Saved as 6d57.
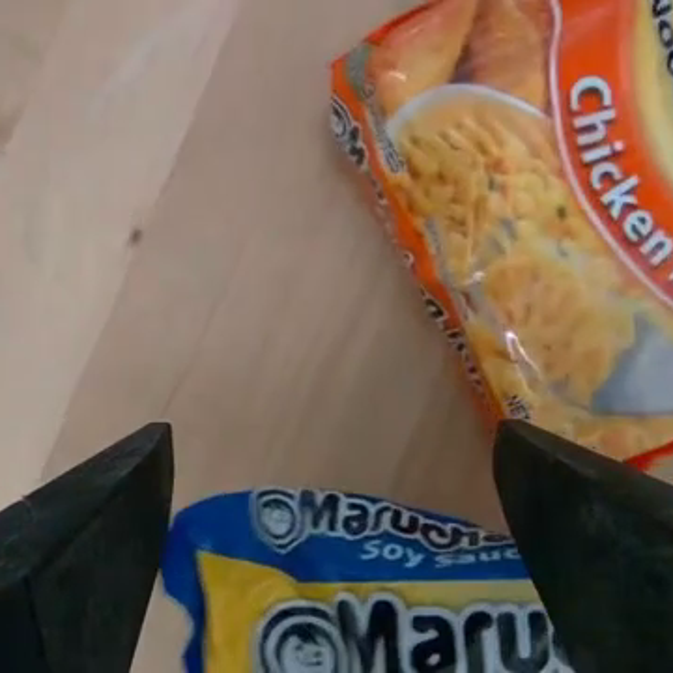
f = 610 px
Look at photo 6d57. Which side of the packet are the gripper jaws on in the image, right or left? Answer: left
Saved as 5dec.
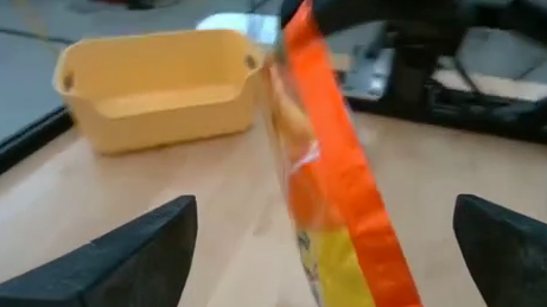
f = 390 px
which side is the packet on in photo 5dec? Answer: right
